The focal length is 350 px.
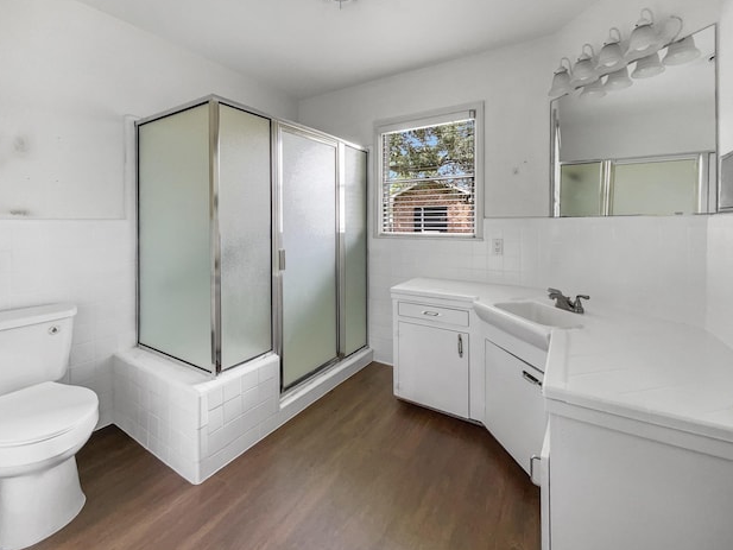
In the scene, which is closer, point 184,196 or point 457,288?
point 184,196

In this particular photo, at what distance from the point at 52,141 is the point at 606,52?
9.87 feet

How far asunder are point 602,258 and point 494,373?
3.00 feet

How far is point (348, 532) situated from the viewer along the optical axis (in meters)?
1.43

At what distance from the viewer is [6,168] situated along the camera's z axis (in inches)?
67.4

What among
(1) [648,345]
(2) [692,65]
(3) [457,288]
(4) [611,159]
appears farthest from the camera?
(3) [457,288]

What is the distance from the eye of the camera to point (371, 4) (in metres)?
2.02

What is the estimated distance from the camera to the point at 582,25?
2107 mm

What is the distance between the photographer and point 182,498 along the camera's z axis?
1.60m

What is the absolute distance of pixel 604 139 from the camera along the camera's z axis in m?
1.97

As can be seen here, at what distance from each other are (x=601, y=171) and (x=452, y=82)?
1389 mm

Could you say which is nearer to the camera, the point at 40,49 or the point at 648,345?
the point at 648,345

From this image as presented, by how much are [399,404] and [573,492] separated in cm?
167

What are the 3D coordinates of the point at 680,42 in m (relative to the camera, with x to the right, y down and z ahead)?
(1.41, -1.05, 1.59)

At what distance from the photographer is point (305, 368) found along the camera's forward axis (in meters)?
2.53

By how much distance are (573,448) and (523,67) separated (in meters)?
2.56

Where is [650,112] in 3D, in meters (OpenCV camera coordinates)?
(1.41, -0.81, 1.74)

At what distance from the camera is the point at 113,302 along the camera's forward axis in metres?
2.14

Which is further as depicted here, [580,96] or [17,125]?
[580,96]

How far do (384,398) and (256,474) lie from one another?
3.50ft

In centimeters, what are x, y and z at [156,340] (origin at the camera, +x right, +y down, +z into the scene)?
(-132, 41, 216)

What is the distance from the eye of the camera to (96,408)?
1.52 meters

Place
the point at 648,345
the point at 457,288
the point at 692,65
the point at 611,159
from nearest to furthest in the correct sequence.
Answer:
the point at 648,345 < the point at 692,65 < the point at 611,159 < the point at 457,288
